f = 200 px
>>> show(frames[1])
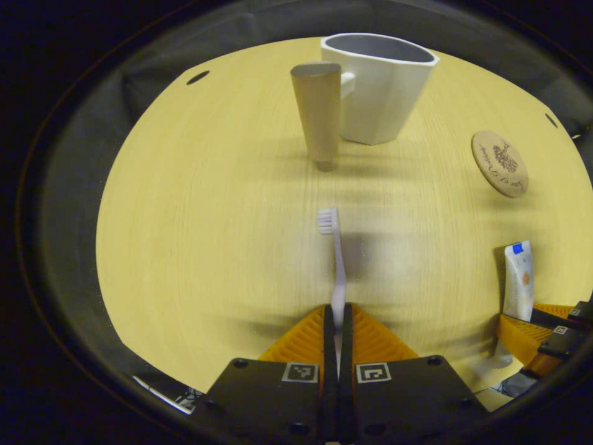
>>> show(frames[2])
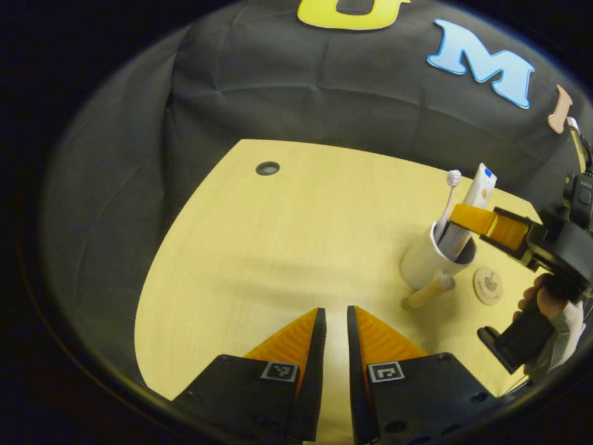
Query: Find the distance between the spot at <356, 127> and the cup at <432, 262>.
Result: 526 millimeters
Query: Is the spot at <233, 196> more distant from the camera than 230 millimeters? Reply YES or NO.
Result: YES
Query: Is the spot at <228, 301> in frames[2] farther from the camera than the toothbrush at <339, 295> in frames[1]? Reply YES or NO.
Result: YES
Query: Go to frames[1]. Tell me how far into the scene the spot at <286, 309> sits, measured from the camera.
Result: 164 millimeters
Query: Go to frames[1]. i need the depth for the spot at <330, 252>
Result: 164 millimeters
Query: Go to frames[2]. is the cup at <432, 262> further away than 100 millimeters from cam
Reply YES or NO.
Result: YES
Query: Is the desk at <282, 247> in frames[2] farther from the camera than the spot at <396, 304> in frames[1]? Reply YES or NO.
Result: YES
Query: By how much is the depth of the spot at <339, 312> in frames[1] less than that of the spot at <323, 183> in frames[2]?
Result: 338 millimeters
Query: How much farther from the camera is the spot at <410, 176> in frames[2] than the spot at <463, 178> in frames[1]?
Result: 338 millimeters
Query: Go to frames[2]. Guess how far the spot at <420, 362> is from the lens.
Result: 53 millimeters
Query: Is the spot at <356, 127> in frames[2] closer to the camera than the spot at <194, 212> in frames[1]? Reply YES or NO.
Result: NO
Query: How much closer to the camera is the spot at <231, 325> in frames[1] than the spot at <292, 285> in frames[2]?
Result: 139 millimeters
